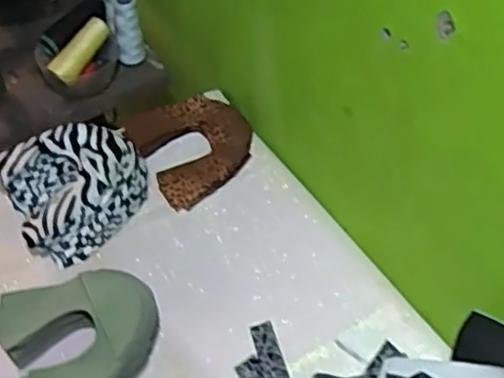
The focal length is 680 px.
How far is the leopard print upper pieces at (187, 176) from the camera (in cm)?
94.2
